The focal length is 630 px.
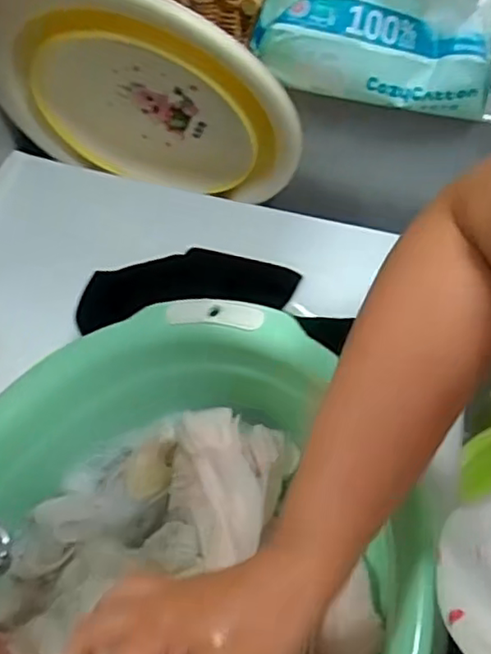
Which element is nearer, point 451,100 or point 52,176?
point 451,100

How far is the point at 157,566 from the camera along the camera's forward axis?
1.464 ft

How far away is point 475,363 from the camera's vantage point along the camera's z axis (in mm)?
301

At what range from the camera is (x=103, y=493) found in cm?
54.8

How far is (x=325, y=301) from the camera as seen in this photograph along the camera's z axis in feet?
1.951

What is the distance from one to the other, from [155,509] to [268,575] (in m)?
0.287

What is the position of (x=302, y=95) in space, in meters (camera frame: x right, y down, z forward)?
(0.051, -0.205, 0.546)

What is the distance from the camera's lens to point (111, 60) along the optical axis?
1.787 ft

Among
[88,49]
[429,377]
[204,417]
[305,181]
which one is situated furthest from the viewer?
[305,181]

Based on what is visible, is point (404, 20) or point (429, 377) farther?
point (404, 20)

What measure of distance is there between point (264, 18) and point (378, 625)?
0.480 m

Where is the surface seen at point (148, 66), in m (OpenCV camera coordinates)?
(-0.083, -0.225, 0.542)

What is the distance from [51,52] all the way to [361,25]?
26.6 cm

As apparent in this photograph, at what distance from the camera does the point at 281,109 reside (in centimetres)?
52.4

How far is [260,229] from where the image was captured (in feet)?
2.057

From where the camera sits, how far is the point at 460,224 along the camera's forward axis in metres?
0.303

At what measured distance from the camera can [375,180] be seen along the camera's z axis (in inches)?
23.95

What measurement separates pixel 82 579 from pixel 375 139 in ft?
1.420

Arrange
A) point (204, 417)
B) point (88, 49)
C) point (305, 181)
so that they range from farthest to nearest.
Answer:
1. point (305, 181)
2. point (88, 49)
3. point (204, 417)

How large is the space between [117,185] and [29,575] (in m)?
0.372

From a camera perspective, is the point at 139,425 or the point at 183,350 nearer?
the point at 183,350

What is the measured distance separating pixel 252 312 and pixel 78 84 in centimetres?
28.2

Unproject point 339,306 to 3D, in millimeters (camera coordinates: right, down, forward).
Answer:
(90, -20, 592)
